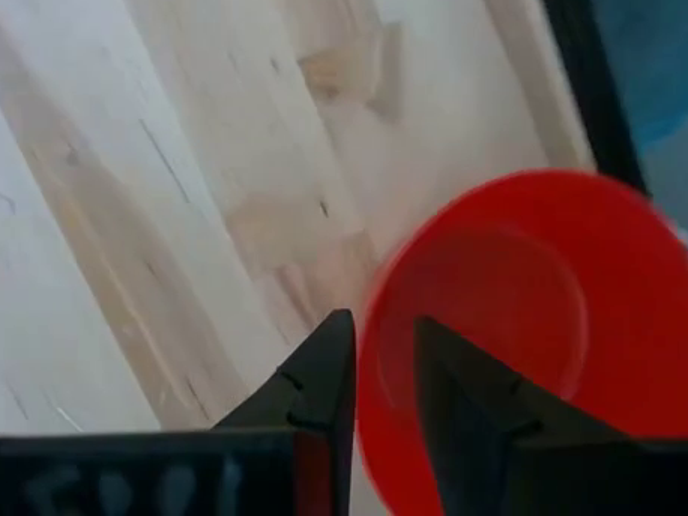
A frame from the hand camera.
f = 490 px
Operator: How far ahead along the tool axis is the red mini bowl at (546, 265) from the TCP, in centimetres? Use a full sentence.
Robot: Measured along the approach axis, the fingertips are short of the red mini bowl at (546, 265) by 8 centimetres.
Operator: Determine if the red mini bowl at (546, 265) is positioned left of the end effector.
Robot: No
